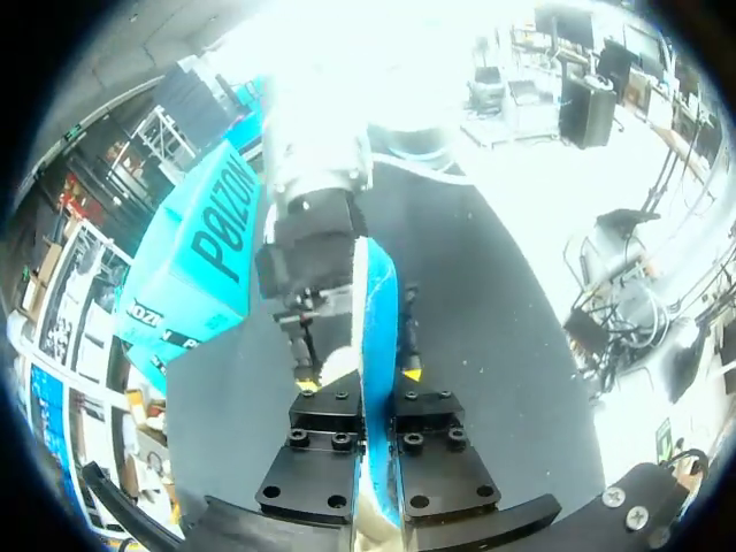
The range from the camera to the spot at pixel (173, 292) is 9.3 inches.
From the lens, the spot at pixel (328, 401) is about 3.2 inches away.
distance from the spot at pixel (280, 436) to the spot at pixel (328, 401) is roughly 9.0 inches
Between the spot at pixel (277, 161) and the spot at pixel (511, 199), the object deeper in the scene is the spot at pixel (511, 199).
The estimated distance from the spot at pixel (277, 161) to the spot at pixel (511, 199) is 53.4 inches.
